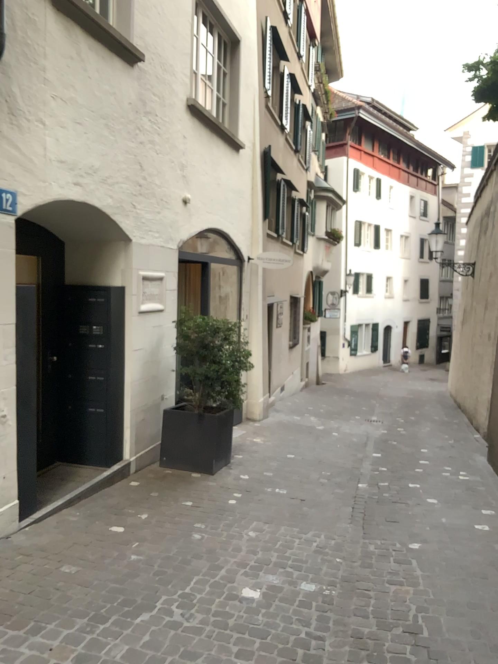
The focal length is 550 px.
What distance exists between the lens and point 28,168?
3783 mm

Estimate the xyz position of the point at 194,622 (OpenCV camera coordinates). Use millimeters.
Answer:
(-283, 1489, 2824)

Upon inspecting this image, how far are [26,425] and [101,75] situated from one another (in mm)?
2909

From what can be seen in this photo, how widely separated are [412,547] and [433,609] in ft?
2.78

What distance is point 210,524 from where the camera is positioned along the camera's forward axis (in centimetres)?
418

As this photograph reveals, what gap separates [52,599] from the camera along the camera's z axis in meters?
2.92

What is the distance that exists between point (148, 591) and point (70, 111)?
11.2 ft

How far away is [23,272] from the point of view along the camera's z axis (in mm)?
3857

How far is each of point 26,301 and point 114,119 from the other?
6.37 feet

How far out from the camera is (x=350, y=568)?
3570 millimetres

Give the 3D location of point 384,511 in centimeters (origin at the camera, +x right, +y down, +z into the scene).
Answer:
(112, 152, 465)

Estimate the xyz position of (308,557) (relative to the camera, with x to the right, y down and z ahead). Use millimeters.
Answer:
(392, 1522, 3707)

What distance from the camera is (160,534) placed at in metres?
3.91

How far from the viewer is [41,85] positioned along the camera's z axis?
12.7ft

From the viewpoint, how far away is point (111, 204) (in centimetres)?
489

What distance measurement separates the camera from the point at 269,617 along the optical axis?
9.66 feet
